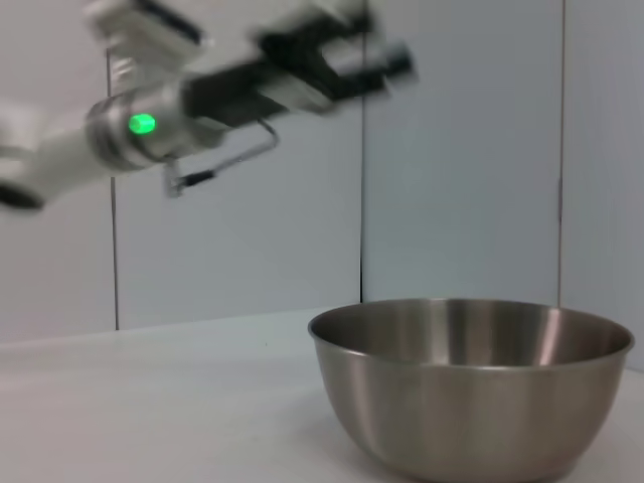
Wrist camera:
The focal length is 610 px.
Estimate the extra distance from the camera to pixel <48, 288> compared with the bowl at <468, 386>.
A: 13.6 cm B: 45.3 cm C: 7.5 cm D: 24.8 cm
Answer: B
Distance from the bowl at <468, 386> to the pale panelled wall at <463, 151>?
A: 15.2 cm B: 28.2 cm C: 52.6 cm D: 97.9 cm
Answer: C
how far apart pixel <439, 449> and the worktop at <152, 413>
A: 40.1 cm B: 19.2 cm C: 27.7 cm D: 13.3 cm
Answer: C
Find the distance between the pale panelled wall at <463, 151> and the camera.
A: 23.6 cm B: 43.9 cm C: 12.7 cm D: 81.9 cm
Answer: D
